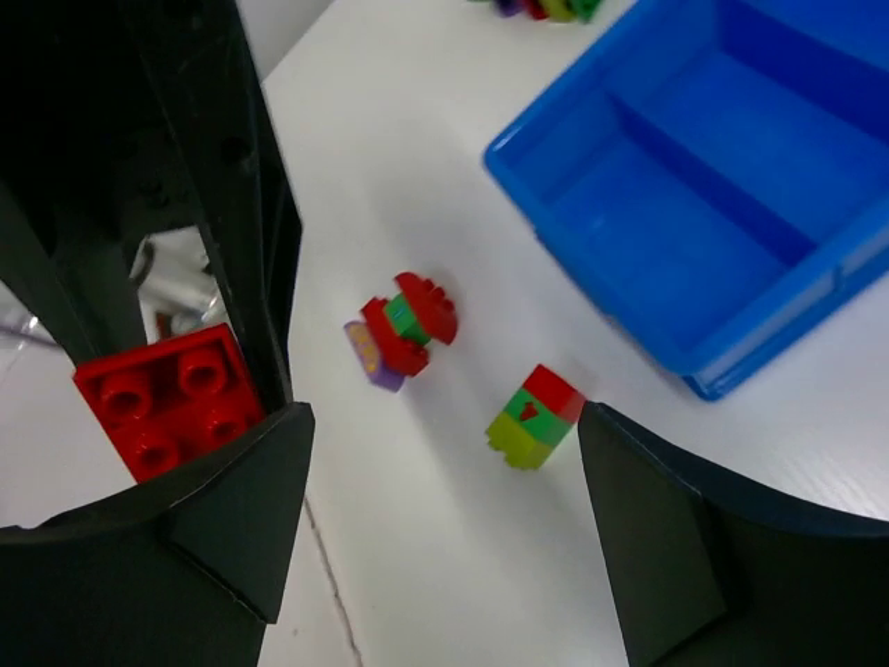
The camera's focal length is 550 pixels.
Should the robot shift its gripper right or left to close the space between the gripper and the green brick at pixel (399, 313)?
left

Seen in the photo, is the red lego at pixel (171, 399) positioned left or right of the green brick at pixel (399, 313)?
left

Moving the gripper 46 cm ahead, are its fingertips carried past the green brick at pixel (399, 313)?
Yes

